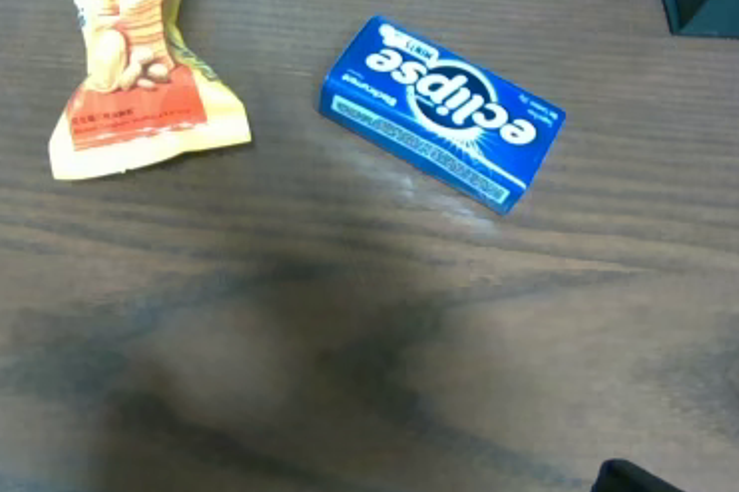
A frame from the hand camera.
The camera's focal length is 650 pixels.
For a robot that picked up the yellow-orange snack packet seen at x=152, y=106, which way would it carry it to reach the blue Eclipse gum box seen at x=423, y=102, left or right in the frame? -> right
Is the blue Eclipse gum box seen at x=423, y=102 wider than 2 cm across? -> yes
